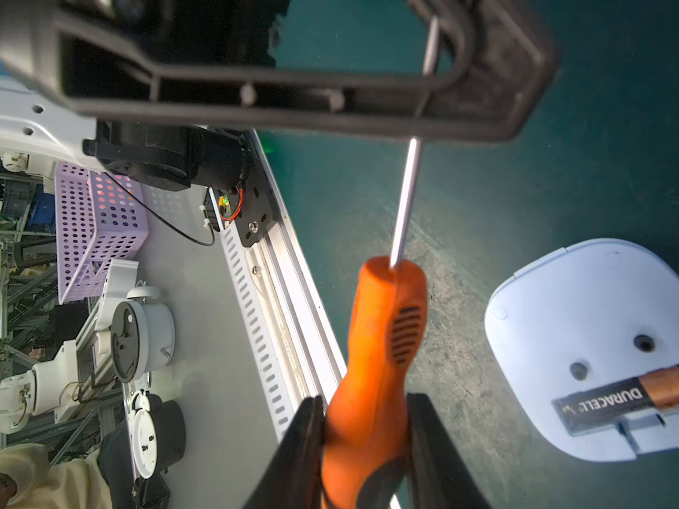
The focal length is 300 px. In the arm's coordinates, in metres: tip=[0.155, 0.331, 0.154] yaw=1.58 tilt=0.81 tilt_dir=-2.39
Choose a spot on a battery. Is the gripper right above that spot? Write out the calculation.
Battery: pixel (634, 399)
Going straight down, the gripper lands at: (368, 418)
Error right in the picture ≈ 0.076 m
Error up in the picture ≈ -0.010 m (measured in the arm's xy plane; from this camera angle, the point appears above the landing spot)
Picture right, in the arm's axes = (cos(yaw), sin(yaw)) = (cos(1.58), sin(1.58)) = (-0.009, 1.000)
Picture up, in the arm's axes = (-sin(yaw), cos(yaw)) = (-1.000, -0.009)
Move = error right × picture right + error up × picture up = 0.076 × (-0.009, 1.000) + (-0.010) × (-1.000, -0.009) = (0.009, 0.076) m
New position = tip + move = (0.155, 0.331) + (0.009, 0.076) = (0.164, 0.407) m
Length of the move = √(0.009² + 0.076²) = 0.077 m
Lined up (within 0.02 m)? 0.077 ≥ 0.02, so no
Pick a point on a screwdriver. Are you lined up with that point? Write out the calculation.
Screwdriver: pixel (388, 328)
Going straight down, the gripper lands at: (368, 418)
Error right in the picture ≈ 0.016 m
Error up in the picture ≈ 0.030 m
Picture right, in the arm's axes = (cos(yaw), sin(yaw)) = (cos(1.58), sin(1.58)) = (-0.009, 1.000)
Picture up, in the arm's axes = (-sin(yaw), cos(yaw)) = (-1.000, -0.009)
Move = error right × picture right + error up × picture up = 0.016 × (-0.009, 1.000) + 0.030 × (-1.000, -0.009) = (-0.030, 0.016) m
New position = tip + move = (0.155, 0.331) + (-0.030, 0.016) = (0.125, 0.347) m
Length of the move = √((-0.030)² + 0.016²) = 0.034 m
Lined up (within 0.02 m)? 0.034 ≥ 0.02, so no
